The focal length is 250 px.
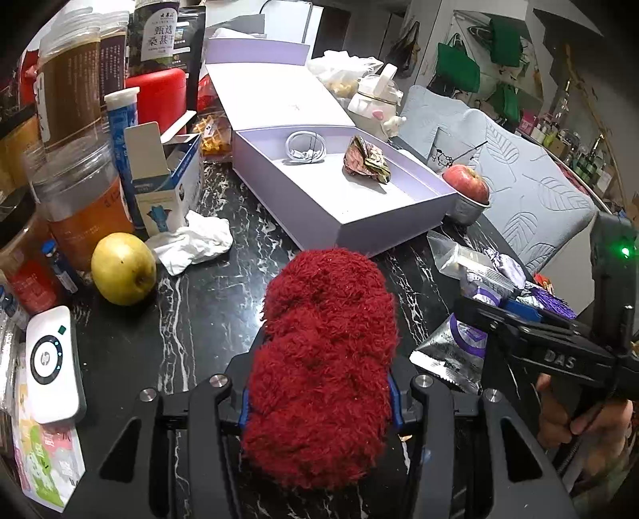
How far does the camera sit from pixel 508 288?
188 mm

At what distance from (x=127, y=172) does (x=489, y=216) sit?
664 millimetres

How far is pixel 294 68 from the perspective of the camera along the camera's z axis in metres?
0.381

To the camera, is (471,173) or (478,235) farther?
(478,235)

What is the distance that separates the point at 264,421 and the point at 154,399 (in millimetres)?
40

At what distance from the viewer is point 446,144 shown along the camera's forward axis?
35.6cm

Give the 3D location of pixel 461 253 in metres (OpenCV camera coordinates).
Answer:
(0.150, -0.017, 0.224)

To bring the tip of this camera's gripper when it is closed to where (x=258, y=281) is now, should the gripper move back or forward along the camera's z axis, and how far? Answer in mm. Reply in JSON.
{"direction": "forward", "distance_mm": 68}

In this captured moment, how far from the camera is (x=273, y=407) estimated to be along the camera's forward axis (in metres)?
0.067

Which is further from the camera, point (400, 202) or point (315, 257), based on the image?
point (400, 202)

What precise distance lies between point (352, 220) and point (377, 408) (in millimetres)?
137

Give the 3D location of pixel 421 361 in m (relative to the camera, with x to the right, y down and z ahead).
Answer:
(0.081, 0.072, 0.171)

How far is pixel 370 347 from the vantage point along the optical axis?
0.084 metres

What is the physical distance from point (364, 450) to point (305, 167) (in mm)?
354

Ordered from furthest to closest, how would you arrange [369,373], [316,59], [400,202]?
[316,59]
[400,202]
[369,373]

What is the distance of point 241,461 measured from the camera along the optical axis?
0.354 feet

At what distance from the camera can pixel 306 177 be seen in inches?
12.70

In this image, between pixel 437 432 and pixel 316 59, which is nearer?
pixel 437 432

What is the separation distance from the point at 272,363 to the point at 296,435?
0.084ft

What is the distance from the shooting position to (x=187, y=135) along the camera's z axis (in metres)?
0.217

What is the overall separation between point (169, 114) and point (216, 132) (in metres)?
0.106

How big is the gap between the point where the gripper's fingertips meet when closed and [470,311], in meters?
0.106

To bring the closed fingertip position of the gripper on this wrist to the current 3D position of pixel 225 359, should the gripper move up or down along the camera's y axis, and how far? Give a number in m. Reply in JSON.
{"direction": "down", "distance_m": 0.026}

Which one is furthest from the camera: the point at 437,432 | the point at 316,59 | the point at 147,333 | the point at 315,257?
the point at 316,59

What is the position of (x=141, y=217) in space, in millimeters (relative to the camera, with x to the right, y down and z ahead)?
(-164, -49, 181)

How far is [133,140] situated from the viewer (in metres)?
0.123

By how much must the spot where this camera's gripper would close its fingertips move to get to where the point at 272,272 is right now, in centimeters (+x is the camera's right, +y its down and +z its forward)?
(-3.9, -3.3, 7.7)
